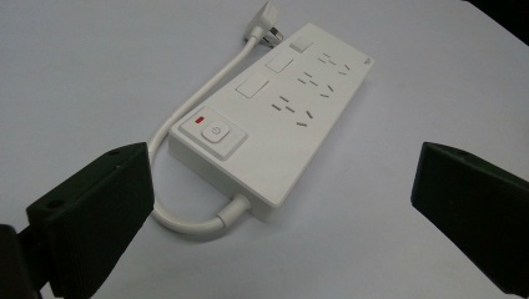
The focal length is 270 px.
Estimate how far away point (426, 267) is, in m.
0.187
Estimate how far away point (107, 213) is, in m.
0.068
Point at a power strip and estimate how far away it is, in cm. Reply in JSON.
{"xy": [247, 140], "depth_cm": 18.3}
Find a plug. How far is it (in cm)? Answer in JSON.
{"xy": [261, 24], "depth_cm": 26.7}
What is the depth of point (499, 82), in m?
0.382
